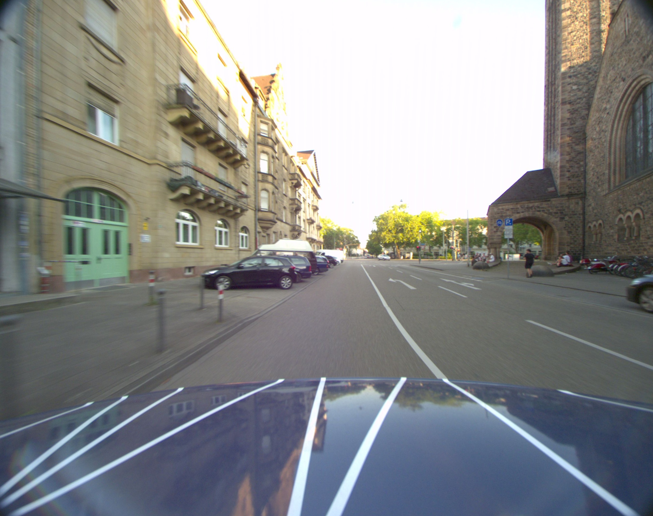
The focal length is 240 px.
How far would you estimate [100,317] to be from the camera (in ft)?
18.2

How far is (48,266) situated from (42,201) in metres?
2.12

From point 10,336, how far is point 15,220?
4.26 meters

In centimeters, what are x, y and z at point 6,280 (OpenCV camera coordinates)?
(-865, 60, 628)

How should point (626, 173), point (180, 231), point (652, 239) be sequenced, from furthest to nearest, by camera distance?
point (626, 173), point (652, 239), point (180, 231)

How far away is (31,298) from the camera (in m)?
6.70

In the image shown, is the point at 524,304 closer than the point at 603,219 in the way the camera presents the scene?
Yes

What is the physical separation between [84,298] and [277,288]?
6681mm

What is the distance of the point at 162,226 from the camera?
10850 millimetres

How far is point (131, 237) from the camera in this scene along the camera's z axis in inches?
386

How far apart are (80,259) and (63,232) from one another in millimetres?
1031

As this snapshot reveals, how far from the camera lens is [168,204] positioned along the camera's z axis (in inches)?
440

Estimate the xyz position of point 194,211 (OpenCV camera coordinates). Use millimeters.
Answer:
(-7325, -2583, 13037)

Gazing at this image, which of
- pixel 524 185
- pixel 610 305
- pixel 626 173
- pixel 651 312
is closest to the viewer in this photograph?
pixel 651 312

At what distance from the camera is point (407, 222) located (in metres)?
78.2

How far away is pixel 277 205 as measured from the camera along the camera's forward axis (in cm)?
2796

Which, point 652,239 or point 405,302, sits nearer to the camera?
point 405,302

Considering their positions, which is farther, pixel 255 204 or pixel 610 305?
pixel 255 204

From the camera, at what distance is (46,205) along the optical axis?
703cm

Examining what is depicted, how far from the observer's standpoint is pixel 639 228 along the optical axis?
1534 centimetres

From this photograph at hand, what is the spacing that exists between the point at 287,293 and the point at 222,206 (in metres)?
7.46

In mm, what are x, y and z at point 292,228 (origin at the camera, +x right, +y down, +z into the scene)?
(-4909, -4126, 33208)

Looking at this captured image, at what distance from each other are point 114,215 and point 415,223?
79.1m
